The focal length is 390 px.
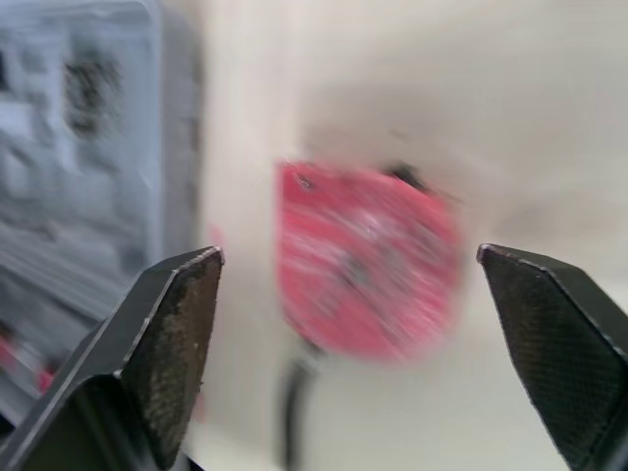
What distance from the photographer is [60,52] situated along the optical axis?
172 mm

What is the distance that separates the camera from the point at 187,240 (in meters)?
0.16

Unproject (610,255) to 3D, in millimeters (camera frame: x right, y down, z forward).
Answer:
(71, 5, 90)

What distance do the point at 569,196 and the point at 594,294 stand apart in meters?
0.04

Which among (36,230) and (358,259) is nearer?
(358,259)

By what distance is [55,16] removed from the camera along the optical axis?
0.17 m

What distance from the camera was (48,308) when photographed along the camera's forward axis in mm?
212

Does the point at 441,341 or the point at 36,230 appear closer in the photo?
the point at 441,341

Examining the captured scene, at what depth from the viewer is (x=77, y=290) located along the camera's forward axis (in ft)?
0.61

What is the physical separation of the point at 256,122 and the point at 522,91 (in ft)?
0.27

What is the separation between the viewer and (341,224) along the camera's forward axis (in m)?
0.10

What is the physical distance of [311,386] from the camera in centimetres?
14.0

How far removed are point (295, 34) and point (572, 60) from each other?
78 millimetres

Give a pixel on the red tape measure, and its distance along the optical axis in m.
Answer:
(365, 261), 0.104 m

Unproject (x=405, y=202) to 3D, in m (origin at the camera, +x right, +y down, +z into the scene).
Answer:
(0.023, -0.008, 0.097)

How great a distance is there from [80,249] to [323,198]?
140 millimetres

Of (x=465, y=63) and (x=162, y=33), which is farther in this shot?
(x=162, y=33)

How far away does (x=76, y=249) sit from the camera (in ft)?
0.61
